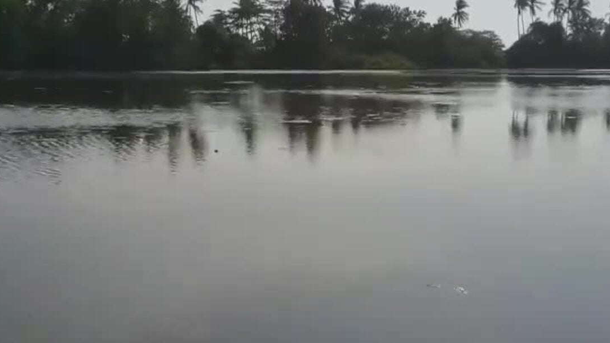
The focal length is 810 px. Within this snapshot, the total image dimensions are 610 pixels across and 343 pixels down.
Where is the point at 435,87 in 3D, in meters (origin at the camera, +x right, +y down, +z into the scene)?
(7.01, -4.51, 43.75)

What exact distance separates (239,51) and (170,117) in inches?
2233

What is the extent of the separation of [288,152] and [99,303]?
9.30 m

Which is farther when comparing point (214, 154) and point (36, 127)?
point (36, 127)

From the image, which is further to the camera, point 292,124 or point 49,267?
point 292,124

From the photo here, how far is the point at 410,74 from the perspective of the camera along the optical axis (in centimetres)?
6919

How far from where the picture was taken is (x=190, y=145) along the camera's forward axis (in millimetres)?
16424

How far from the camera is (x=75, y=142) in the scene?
53.7 feet

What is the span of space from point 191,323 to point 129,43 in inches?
2415

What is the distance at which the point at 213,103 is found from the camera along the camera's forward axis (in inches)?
1112

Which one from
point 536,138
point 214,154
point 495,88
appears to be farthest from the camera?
point 495,88

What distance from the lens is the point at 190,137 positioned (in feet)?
58.3

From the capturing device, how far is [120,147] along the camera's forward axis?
1583 cm

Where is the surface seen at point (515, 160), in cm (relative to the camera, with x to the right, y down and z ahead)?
(392, -21, 1515)

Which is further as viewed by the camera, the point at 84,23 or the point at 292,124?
the point at 84,23

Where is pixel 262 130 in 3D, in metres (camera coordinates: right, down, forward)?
(-1.00, -0.96, 19.20)

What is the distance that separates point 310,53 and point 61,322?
74860 mm

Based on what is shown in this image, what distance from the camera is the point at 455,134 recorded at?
19.2 m

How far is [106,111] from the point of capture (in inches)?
958

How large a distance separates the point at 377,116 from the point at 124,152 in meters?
9.89

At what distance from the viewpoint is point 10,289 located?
6961 millimetres

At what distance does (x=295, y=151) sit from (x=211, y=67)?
61383 millimetres

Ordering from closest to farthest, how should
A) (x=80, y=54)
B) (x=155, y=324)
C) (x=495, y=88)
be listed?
(x=155, y=324)
(x=495, y=88)
(x=80, y=54)
